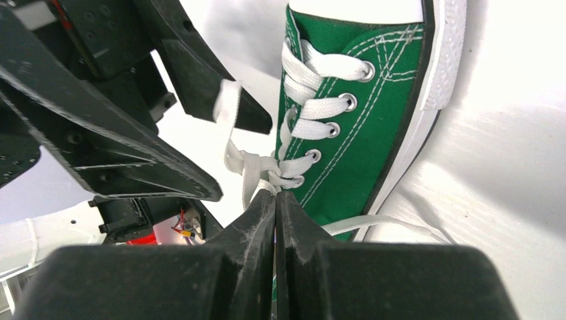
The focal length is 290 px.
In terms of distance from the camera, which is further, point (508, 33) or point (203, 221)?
point (203, 221)

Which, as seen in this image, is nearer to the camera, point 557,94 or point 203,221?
point 557,94

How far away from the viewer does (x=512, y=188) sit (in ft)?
0.44

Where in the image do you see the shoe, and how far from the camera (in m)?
(360, 133), 0.148 m

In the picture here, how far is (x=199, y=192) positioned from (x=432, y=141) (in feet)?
0.42

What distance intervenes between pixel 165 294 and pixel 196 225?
0.52 meters

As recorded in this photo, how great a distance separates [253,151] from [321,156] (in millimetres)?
150

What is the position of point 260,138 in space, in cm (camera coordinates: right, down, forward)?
(-2.0, -2.0, 28.4)

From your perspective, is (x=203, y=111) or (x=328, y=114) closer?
(x=328, y=114)

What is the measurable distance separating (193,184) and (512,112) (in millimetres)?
154

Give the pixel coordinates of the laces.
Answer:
(250, 167)

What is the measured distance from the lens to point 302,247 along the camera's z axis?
0.07 metres

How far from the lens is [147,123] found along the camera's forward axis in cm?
18.4

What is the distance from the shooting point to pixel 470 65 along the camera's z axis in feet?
0.43

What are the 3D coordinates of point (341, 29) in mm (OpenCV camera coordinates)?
(28, -59, 131)

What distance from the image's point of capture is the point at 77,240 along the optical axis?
43.0 centimetres

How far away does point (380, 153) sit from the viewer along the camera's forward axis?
0.495 ft

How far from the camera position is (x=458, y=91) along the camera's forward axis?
139mm

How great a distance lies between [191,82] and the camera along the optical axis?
0.19m
